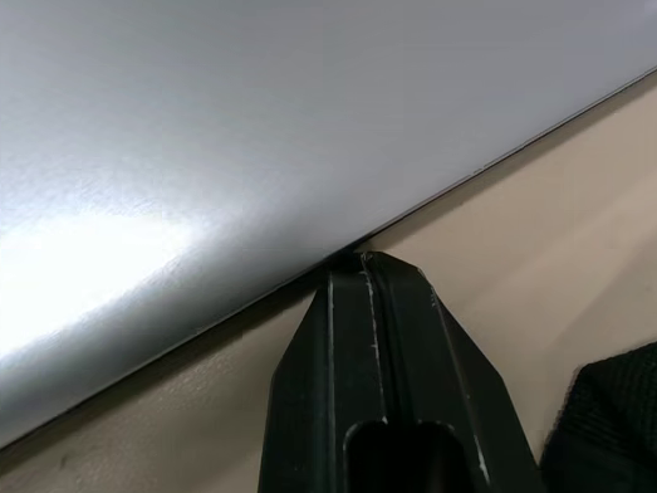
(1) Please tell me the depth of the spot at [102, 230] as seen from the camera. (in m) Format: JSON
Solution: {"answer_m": 0.074}
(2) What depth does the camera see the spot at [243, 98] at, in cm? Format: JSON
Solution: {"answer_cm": 8.0}
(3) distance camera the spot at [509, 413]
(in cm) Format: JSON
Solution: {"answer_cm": 6.4}
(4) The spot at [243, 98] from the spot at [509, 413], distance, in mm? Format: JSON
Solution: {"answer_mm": 61}
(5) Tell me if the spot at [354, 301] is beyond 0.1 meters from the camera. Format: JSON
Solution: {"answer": false}
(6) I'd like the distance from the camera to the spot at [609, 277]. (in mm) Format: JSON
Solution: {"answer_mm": 116}
